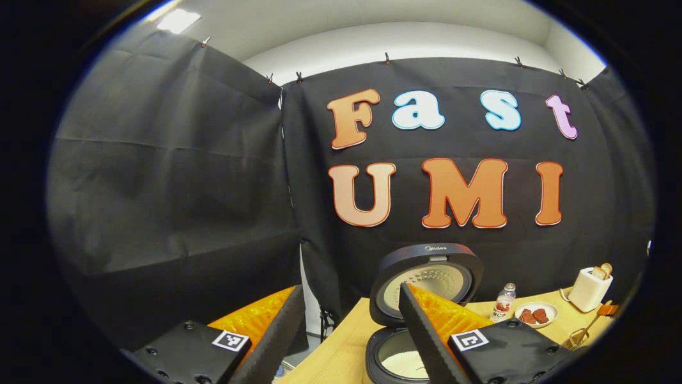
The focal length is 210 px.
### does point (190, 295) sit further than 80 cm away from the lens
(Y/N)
N.

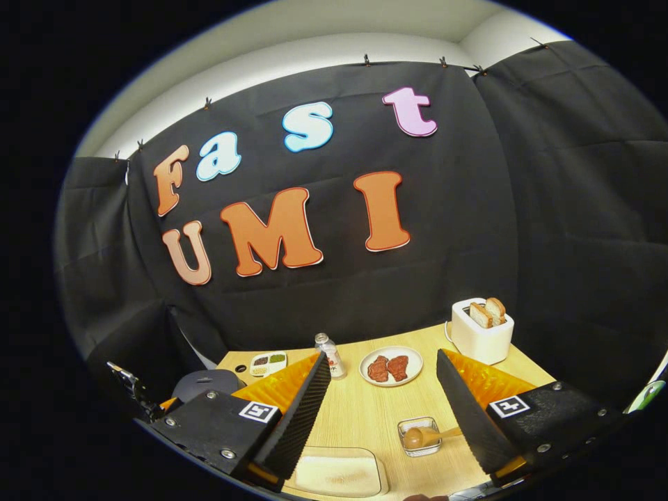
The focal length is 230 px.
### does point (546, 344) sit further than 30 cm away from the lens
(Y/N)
Y.

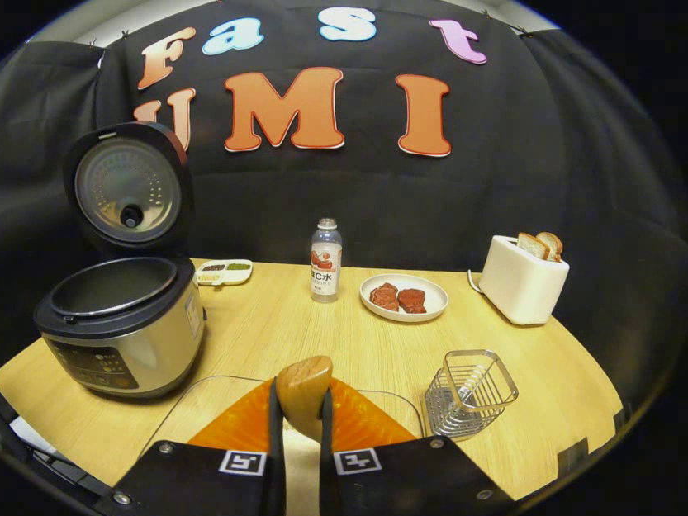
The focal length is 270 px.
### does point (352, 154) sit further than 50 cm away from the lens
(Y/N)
Y.

